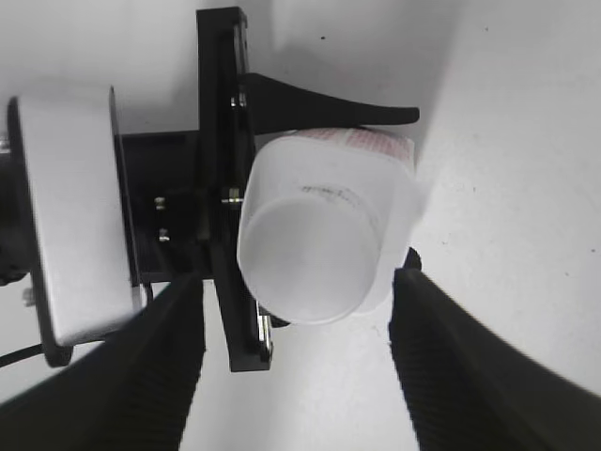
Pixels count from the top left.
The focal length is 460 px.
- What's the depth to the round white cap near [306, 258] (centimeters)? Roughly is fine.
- 12 centimeters
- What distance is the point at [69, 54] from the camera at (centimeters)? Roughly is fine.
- 26 centimeters
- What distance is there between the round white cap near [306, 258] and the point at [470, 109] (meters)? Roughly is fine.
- 0.14 meters
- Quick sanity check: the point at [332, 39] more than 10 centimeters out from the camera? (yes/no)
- yes
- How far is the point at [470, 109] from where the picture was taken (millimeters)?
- 222 millimeters
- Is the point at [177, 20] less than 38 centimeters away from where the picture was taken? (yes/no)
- yes
